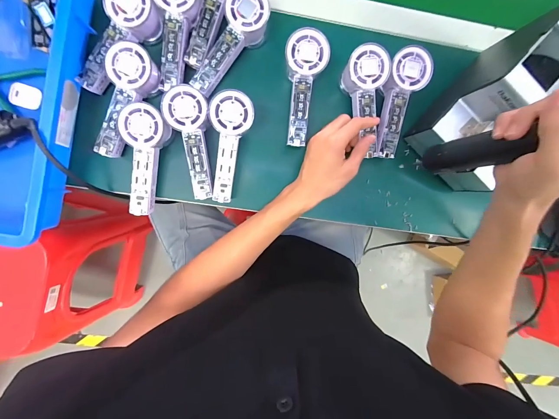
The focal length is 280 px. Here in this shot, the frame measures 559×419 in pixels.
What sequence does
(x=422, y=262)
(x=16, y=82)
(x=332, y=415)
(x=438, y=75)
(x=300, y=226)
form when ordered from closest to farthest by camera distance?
1. (x=332, y=415)
2. (x=16, y=82)
3. (x=438, y=75)
4. (x=300, y=226)
5. (x=422, y=262)

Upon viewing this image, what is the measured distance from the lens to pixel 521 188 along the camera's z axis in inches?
9.53

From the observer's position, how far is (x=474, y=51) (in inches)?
17.80

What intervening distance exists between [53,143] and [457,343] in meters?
0.570

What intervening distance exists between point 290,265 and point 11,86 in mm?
483

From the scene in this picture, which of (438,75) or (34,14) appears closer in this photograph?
(34,14)

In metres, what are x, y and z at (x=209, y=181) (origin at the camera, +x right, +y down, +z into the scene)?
(-0.098, -0.040, 0.399)

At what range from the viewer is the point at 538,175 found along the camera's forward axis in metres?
0.223

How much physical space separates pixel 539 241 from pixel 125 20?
2.354 ft

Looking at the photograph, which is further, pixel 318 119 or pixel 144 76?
pixel 318 119

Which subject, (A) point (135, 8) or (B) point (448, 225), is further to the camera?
(B) point (448, 225)

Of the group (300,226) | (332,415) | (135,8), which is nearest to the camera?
(332,415)

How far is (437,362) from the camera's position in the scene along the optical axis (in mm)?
383

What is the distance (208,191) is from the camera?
15.70 inches

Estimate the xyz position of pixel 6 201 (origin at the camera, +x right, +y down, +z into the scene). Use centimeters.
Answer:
(-39.4, -1.2, 40.8)

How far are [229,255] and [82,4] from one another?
379 millimetres

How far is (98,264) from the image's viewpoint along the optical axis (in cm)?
121.0

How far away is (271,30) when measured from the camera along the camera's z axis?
0.419m

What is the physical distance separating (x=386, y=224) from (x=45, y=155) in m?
0.498

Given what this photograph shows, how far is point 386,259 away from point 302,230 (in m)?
0.793

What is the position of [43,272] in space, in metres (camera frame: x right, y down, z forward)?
(-0.547, 0.146, 0.655)

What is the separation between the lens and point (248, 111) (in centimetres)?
37.3

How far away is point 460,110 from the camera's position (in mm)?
372
